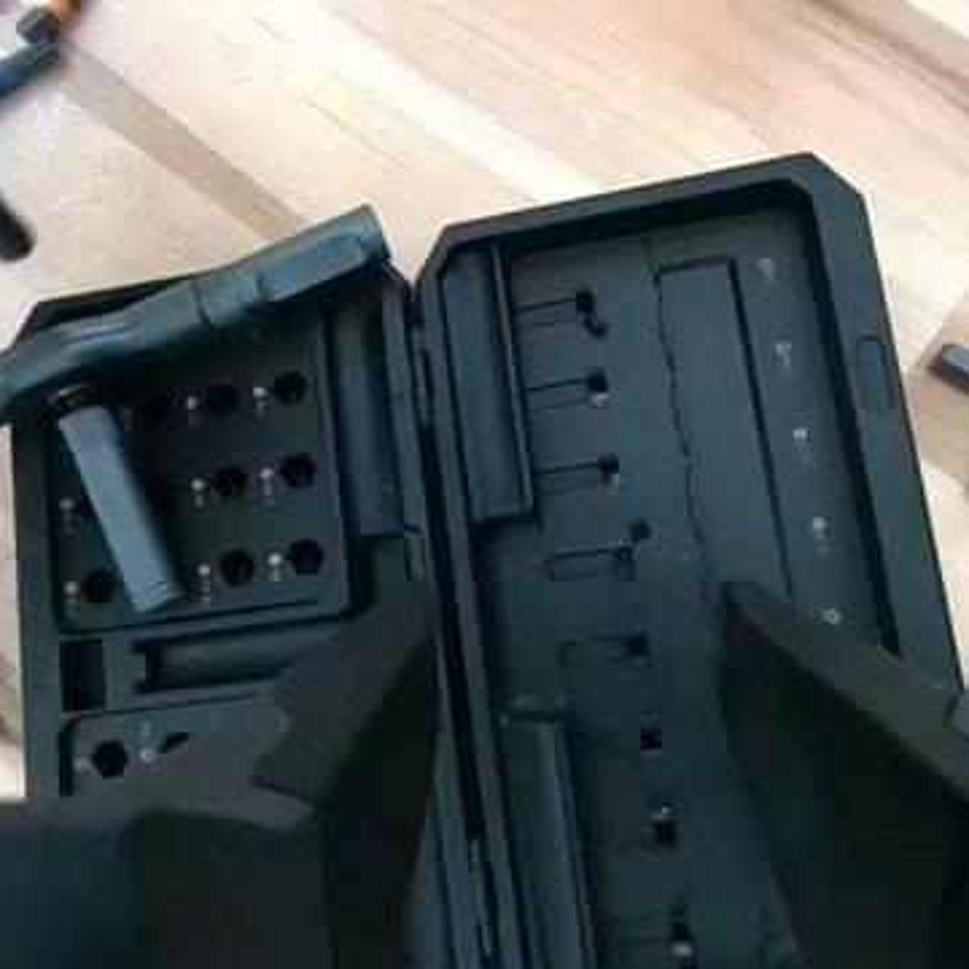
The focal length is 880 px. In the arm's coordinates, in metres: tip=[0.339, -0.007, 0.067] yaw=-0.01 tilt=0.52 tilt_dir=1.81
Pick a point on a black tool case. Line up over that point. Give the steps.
Black tool case: at (590, 512)
Where the gripper would land: (608, 627)
Offset right in the picture ~ -0.003 m
Offset up in the picture ~ 0.022 m
Picture right, in the arm's axes = (cos(yaw), sin(yaw)) = (cos(-0.01), sin(-0.01)) = (1.000, -0.010)
Picture up, in the arm's axes = (-sin(yaw), cos(yaw)) = (0.010, 1.000)
Move = offset right * picture right + offset up * picture up = -0.003 * (1.000, -0.010) + 0.022 * (0.010, 1.000) = (-0.003, 0.022) m
Target = tip + move = (0.339, -0.007) + (-0.003, 0.022) = (0.336, 0.015) m
Length of the move = sqrt((-0.003)**2 + 0.022**2) = 0.022 m
Lined up to begin with (within 0.02 m)? 0.022 >= 0.02, so no
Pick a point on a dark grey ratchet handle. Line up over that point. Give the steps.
Dark grey ratchet handle: at (55, 364)
Where the gripper would land: (608, 627)
Offset right in the picture ~ -0.109 m
Offset up in the picture ~ 0.051 m
Picture right, in the arm's axes = (cos(yaw), sin(yaw)) = (cos(-0.01), sin(-0.01)) = (1.000, -0.010)
Picture up, in the arm's axes = (-sin(yaw), cos(yaw)) = (0.010, 1.000)
Move = offset right * picture right + offset up * picture up = -0.109 * (1.000, -0.010) + 0.051 * (0.010, 1.000) = (-0.108, 0.052) m
Target = tip + move = (0.339, -0.007) + (-0.108, 0.052) = (0.231, 0.045) m
Length of the move = sqrt((-0.108)**2 + 0.052**2) = 0.120 m
Lined up to begin with (within 0.02 m)? 0.120 >= 0.02, so no
